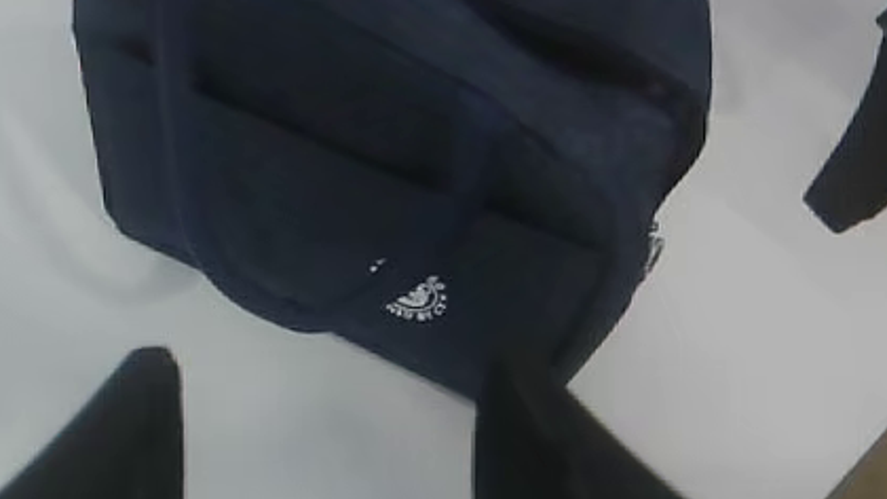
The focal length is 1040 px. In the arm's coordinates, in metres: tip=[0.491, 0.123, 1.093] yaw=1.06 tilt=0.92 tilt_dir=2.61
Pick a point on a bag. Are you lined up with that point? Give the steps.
Bag: at (398, 89)
Where the gripper would land if lowered straight down: below the image
Gap right in the image ≈ 0.029 m
Gap up in the image ≈ 0.164 m
Image right, in the arm's axes = (cos(yaw), sin(yaw)) = (cos(1.06), sin(1.06)) = (0.489, 0.872)
Image up, in the arm's axes = (-sin(yaw), cos(yaw)) = (-0.872, 0.489)
Move = gap right * image right + gap up * image up = 0.029 * (0.489, 0.872) + 0.164 * (-0.872, 0.489) = (-0.129, 0.105) m
Target = tip + move = (0.491, 0.123) + (-0.129, 0.105) = (0.362, 0.228) m
Distance to move = sqrt((-0.129)^2 + 0.105^2) = 0.166 m
Lined up (within 0.02 m)? 0.166 >= 0.02, so no
